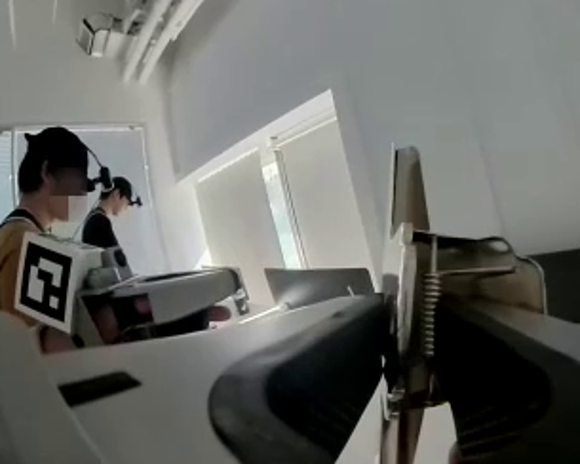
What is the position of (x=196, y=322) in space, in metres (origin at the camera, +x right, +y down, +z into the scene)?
(-0.091, 0.086, 0.297)

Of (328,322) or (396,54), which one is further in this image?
(396,54)

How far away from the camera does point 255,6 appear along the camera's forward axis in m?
1.47

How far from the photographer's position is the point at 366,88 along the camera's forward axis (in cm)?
101.5

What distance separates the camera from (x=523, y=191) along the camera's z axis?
2.192ft

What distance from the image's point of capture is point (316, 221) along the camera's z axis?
165.8 centimetres

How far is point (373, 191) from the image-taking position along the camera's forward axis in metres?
1.11

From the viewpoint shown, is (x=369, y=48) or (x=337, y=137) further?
(x=337, y=137)

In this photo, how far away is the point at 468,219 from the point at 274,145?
1278 millimetres

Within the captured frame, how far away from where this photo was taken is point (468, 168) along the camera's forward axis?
0.79 m

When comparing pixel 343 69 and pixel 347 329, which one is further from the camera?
pixel 343 69

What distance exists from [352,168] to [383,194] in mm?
175

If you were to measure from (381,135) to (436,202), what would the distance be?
1.108 feet

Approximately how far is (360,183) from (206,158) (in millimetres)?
1421

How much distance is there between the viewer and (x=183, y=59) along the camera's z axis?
2.36 metres

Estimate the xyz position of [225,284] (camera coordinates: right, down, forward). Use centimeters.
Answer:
(-5.8, 4.7, 28.1)

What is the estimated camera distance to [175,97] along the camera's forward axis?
8.366 feet
